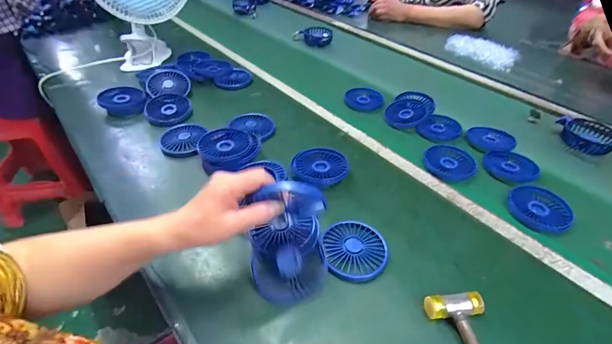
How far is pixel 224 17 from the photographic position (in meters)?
1.023

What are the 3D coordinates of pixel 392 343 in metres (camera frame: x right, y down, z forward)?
(0.093, 0.185, 0.353)

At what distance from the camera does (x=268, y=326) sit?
1.182 ft

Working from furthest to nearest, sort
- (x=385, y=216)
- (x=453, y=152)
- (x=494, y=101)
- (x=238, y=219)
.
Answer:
(x=494, y=101), (x=453, y=152), (x=385, y=216), (x=238, y=219)

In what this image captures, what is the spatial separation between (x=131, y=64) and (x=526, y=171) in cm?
84.0

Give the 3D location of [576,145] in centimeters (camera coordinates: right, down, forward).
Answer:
(53.0, -5.2, 63.8)

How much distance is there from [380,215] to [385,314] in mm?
151

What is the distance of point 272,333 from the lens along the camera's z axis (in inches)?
13.81

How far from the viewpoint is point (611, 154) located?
0.609m

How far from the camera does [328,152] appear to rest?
550mm

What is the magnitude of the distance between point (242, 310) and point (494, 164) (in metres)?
0.489

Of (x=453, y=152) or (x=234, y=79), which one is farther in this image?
(x=234, y=79)

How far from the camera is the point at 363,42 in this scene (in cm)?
104.1

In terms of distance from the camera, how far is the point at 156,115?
63.3 centimetres

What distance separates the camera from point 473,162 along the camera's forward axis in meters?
0.573

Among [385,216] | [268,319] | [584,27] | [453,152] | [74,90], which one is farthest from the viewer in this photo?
[584,27]

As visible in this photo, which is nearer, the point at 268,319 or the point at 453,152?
the point at 268,319

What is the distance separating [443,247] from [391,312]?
0.126 m

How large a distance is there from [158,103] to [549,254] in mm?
699

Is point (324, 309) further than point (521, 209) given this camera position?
No

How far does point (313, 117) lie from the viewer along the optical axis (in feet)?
2.115

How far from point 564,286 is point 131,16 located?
873 millimetres

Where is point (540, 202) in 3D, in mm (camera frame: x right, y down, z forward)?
(368, 47, 511)
